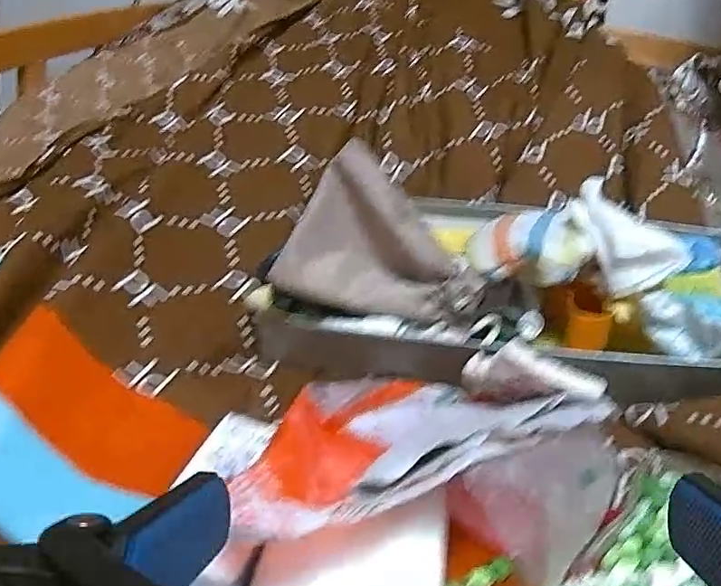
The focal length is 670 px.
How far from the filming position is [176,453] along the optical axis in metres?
0.441

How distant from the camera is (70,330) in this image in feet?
1.685

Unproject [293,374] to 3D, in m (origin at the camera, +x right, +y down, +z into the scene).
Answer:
(-0.054, 0.065, 0.538)

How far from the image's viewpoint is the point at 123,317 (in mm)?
539

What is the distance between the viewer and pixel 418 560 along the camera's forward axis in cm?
30.2

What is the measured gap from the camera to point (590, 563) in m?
0.324

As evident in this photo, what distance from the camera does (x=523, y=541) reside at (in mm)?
327

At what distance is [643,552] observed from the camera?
32.9 cm

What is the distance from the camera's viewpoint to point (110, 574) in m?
0.077

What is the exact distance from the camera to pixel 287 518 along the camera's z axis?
312 millimetres

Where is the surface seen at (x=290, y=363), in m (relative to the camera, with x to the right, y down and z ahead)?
(-0.056, 0.056, 0.538)
